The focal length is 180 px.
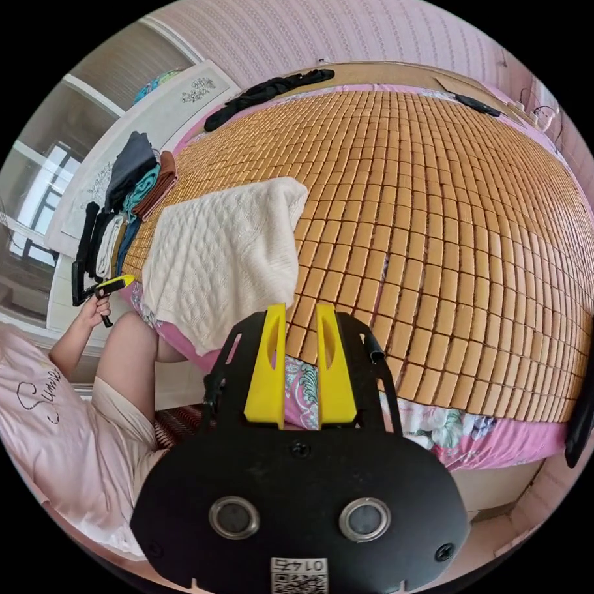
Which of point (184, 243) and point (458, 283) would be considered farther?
point (184, 243)

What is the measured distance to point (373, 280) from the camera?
8.01 inches

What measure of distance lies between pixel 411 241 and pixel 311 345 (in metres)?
0.179

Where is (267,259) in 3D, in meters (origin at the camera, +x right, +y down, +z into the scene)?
(-0.043, -0.055, 0.261)

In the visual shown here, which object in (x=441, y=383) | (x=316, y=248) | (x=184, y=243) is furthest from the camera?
(x=184, y=243)

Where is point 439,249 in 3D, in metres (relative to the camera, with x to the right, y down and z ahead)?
(0.175, -0.061, 0.179)

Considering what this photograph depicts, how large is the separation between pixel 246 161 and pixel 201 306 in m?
0.387

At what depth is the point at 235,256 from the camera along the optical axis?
283mm

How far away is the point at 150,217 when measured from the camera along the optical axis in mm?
596

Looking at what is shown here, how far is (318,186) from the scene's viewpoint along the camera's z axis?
10.97 inches

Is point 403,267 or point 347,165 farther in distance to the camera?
point 347,165

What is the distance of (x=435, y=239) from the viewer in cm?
18.3

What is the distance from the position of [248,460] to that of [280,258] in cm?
23.7

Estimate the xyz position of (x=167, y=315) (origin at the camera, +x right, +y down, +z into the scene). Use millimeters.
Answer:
(-274, 37, 330)

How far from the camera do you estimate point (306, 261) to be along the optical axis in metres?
0.247

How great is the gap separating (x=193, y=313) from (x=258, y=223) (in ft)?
0.633

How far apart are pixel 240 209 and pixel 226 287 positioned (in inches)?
5.45

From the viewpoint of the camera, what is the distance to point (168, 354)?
1.741ft

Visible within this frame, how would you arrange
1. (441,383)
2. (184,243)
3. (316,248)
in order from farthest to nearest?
1. (184,243)
2. (316,248)
3. (441,383)

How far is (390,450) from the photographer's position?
3.8 centimetres

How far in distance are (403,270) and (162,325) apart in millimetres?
497

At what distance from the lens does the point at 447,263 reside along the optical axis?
6.77 inches

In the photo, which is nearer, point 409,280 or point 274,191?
point 409,280
